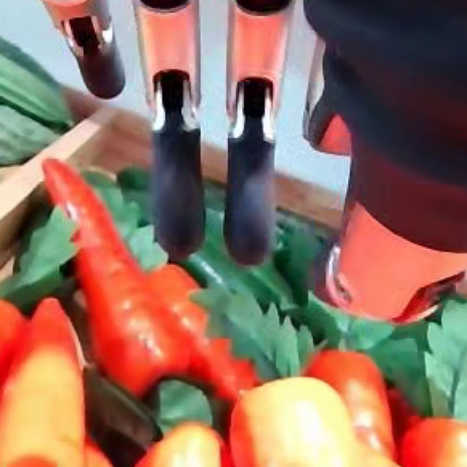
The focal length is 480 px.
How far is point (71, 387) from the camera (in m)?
0.172
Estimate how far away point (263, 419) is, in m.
0.161
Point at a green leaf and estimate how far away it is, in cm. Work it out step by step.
Pixel: (39, 278)
Edges: (23, 250), (66, 280)
Apparent span = √((66 − 23)² + (280 − 250)²) = 52 px
True span ≈ 2.6 cm
Depth = focal length × true span / apparent span = 480 × 2.6 / 52 = 24.0 cm
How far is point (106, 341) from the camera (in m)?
0.228
